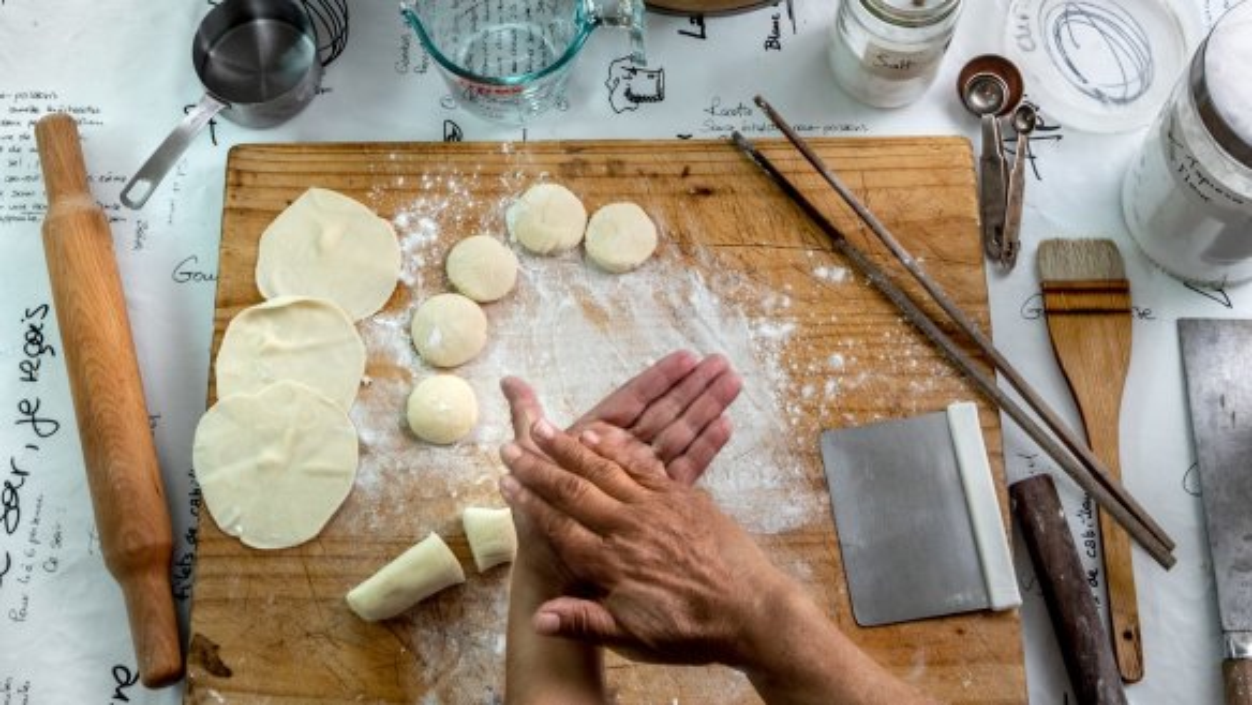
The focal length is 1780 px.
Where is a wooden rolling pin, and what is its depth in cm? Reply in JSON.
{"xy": [108, 401], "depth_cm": 120.1}
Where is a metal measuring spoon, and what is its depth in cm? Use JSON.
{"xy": [991, 103], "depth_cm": 128.3}
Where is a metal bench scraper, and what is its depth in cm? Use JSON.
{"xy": [918, 517], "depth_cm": 117.2}
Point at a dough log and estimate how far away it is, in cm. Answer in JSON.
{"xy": [406, 581], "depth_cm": 114.6}
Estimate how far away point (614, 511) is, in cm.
107.5
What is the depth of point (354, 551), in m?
1.186
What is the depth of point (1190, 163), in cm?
116.0
